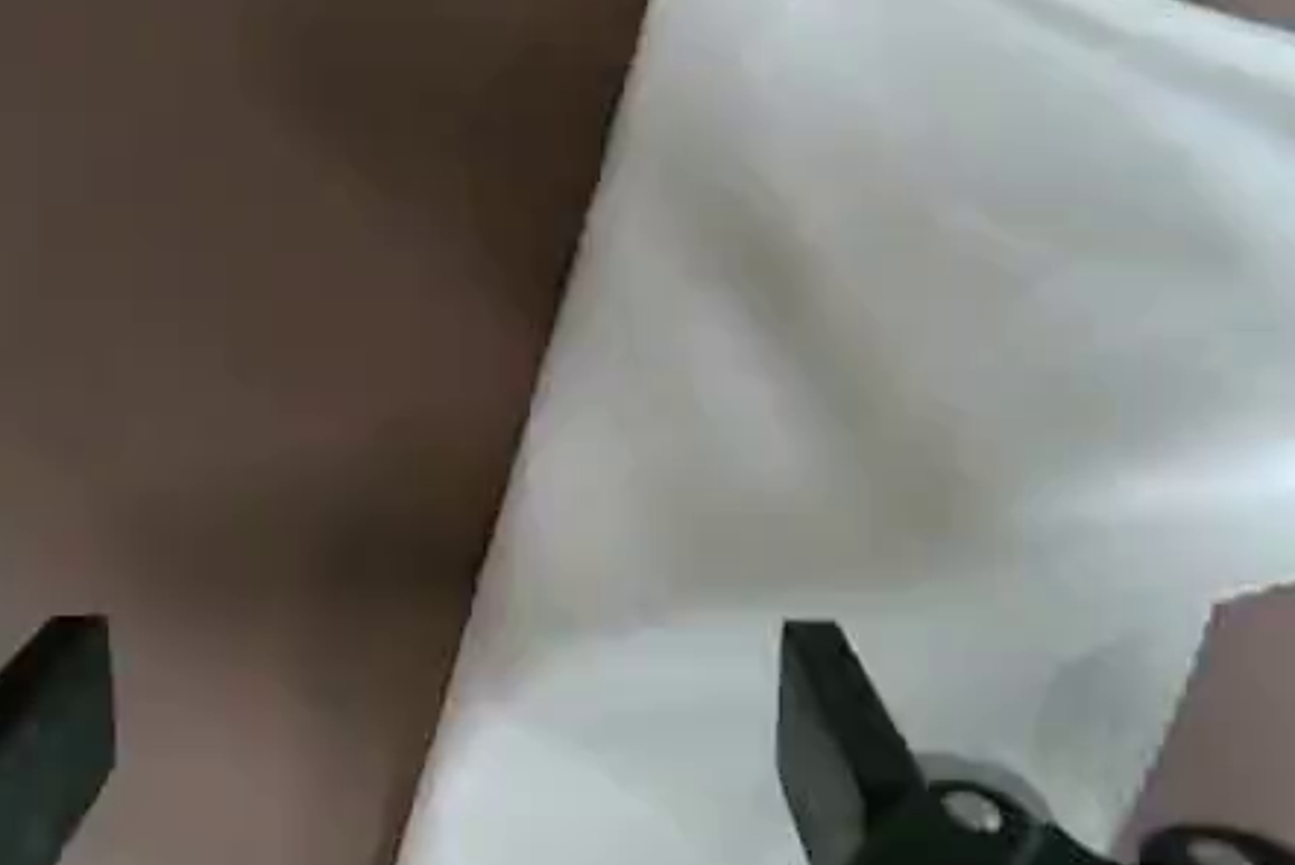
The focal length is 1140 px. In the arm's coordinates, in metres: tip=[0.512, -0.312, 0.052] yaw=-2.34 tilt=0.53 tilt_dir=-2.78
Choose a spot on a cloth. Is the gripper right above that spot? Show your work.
Cloth: at (997, 338)
Where the gripper would land: (338, 480)
Gap right in the picture ~ 0.113 m
Gap up in the picture ~ 0.018 m
Picture right, in the arm's axes = (cos(yaw), sin(yaw)) = (cos(-2.34), sin(-2.34)) = (-0.696, -0.718)
Picture up, in the arm's axes = (-sin(yaw), cos(yaw)) = (0.718, -0.696)
Move = gap right * picture right + gap up * picture up = 0.113 * (-0.696, -0.718) + 0.018 * (0.718, -0.696) = (-0.066, -0.094) m
Goal = tip + move = (0.512, -0.312) + (-0.066, -0.094) = (0.446, -0.406) m
Distance to move = sqrt((-0.066)**2 + (-0.094)**2) = 0.115 m
Lined up (within 0.02 m)? 0.115 >= 0.02, so no
